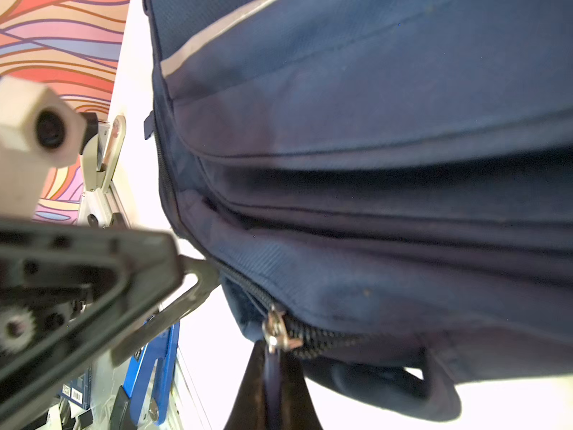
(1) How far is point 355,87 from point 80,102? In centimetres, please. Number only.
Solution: 56.9
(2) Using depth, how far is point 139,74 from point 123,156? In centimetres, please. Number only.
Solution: 12.7
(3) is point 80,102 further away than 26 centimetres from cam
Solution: Yes
